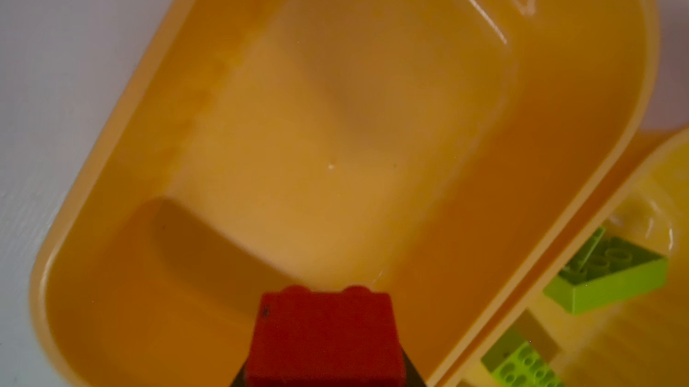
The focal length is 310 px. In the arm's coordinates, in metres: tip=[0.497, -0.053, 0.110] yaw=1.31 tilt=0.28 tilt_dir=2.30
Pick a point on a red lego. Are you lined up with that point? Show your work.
Red lego: pixel (326, 365)
Going straight down, the gripper lands at: (325, 362)
Error right in the picture ≈ -0.004 m
Error up in the picture ≈ 0.024 m
Picture right, in the arm's axes = (cos(yaw), sin(yaw)) = (cos(1.31), sin(1.31)) = (0.258, 0.966)
Picture up, in the arm's axes = (-sin(yaw), cos(yaw)) = (-0.966, 0.258)
Move = error right × picture right + error up × picture up = -0.004 × (0.258, 0.966) + 0.024 × (-0.966, 0.258) = (-0.024, 0.002) m
Goal = tip + move = (0.497, -0.053) + (-0.024, 0.002) = (0.473, -0.051) m
Distance to move = √((-0.024)² + 0.002²) = 0.024 m
Lined up (within 0.02 m)? 0.024 ≥ 0.02, so no
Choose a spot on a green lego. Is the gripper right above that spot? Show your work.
Green lego: pixel (514, 364)
Going straight down, the gripper lands at: (325, 362)
Error right in the picture ≈ 0.140 m
Error up in the picture ≈ -0.085 m
Picture right, in the arm's axes = (cos(yaw), sin(yaw)) = (cos(1.31), sin(1.31)) = (0.258, 0.966)
Picture up, in the arm's axes = (-sin(yaw), cos(yaw)) = (-0.966, 0.258)
Move = error right × picture right + error up × picture up = 0.140 × (0.258, 0.966) + (-0.085) × (-0.966, 0.258) = (0.118, 0.113) m
Goal = tip + move = (0.497, -0.053) + (0.118, 0.113) = (0.615, 0.060) m
Distance to move = √(0.118² + 0.113²) = 0.163 m
Lined up (within 0.02 m)? 0.163 ≥ 0.02, so no
